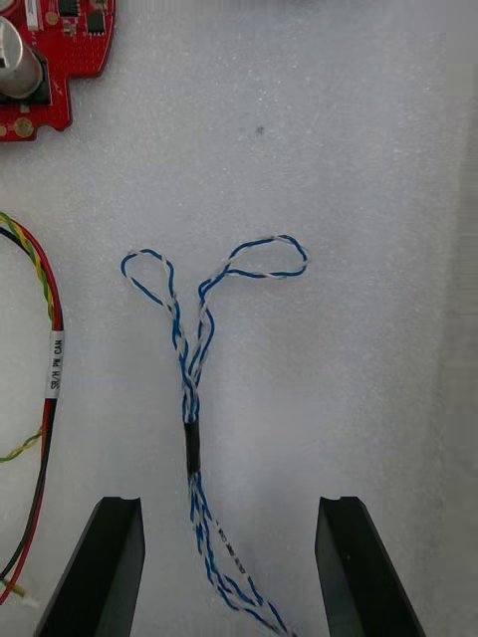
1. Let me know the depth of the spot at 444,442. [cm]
14.2 cm
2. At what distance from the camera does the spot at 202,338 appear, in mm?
137 mm
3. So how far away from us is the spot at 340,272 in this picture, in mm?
134 mm
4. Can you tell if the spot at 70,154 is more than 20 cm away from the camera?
No
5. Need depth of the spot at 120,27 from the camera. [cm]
12.3 cm
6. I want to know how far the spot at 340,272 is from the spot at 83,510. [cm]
12.9 cm
